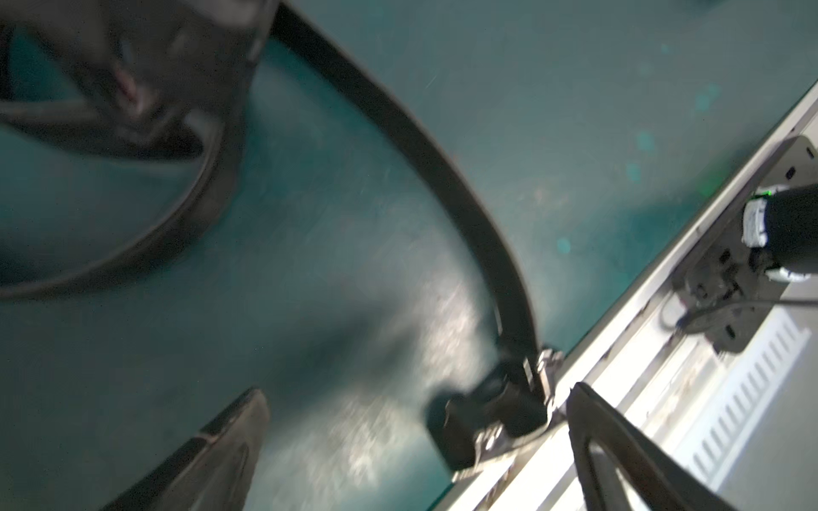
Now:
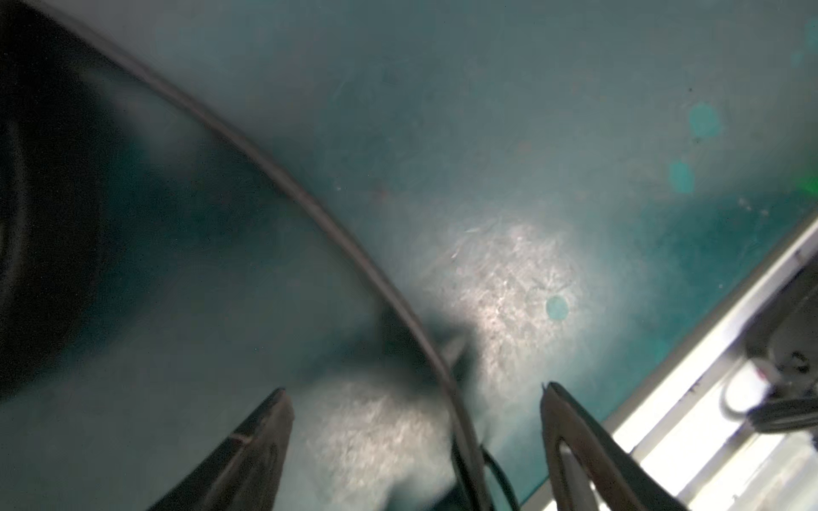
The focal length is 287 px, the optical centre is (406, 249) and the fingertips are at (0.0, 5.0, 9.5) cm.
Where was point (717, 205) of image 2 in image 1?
[653, 193]
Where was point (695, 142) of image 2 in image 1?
[640, 154]
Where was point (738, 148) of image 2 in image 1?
[663, 161]
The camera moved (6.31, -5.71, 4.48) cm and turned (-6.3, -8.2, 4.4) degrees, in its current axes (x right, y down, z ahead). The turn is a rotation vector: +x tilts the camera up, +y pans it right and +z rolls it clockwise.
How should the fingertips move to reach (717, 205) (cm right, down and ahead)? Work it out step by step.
Match in image 1: (653, 193)
Lens distortion: small
Without the rotation = (653, 193) rotated by (6.3, 8.2, -4.4) degrees = (739, 123)
Shift in y = 123 - 205 = -82 px
Pixels from centre = 123 - 249 = -126 px
Depth = (focal length × move down - pixels from centre × move ahead) / shift = (287 × (-5.71) - (-126) × 4.48) / (-82) = (-1638.77 - (-564.48)) / (-82) = -1074.29 / (-82) = 13.1 cm
Right of the camera ≈ 14.3 cm
Down from the camera ≈ -1.9 cm
Offset = (right, down, depth) - fingertips = (14.3, -1.9, 13.1) - (0.0, 5.0, 9.5) = (14.3, -6.9, 3.6) cm
Between the fingers? no
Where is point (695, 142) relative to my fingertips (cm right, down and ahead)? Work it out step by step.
Match in image 1: (640, 154)
Lens distortion: small
Without the rotation = (640, 154) rotated by (6.3, 8.2, -4.4) degrees = (722, 77)
Shift in y = 77 - 142 = -65 px
Pixels from centre = 77 - 249 = -172 px
Depth = (focal length × move down - pixels from centre × move ahead) / shift = (287 × (-5.71) - (-172) × 4.48) / (-65) = (-1638.77 - (-770.56)) / (-65) = -868.21 / (-65) = 13.4 cm
Right of the camera ≈ 13.6 cm
Down from the camera ≈ -4.7 cm
Offset = (right, down, depth) - fingertips = (13.6, -4.7, 13.4) - (0.0, 5.0, 9.5) = (13.6, -9.7, 3.9) cm
Between the fingers? no
